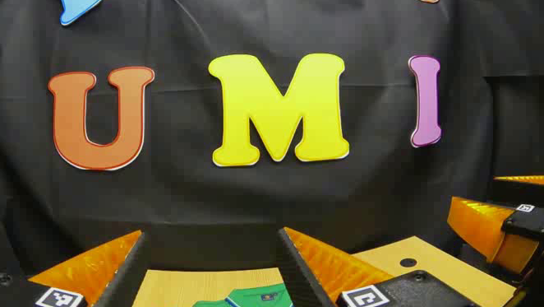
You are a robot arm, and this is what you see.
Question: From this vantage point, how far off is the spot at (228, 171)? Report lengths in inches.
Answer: 23.6 in

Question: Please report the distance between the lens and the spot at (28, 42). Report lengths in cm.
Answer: 42.1 cm

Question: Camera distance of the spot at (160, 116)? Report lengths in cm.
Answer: 55.4 cm

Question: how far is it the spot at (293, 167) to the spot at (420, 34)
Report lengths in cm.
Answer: 62.9 cm

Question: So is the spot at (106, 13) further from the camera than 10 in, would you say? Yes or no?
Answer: yes

